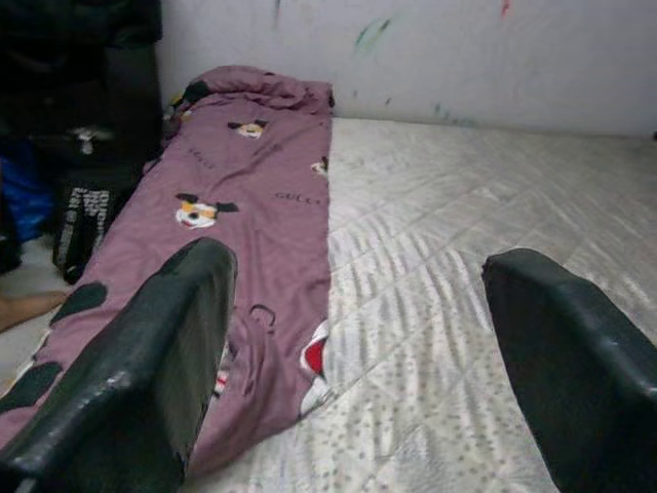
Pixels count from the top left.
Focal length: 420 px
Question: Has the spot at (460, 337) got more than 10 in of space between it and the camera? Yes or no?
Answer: yes

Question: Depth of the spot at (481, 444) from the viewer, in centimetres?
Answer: 50.5 cm

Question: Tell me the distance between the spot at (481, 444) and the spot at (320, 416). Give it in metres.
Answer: 0.198 m

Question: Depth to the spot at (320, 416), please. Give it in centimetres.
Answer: 51.6 cm

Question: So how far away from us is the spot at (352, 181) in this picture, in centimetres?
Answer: 106.7 cm

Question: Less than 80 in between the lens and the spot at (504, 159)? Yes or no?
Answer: yes

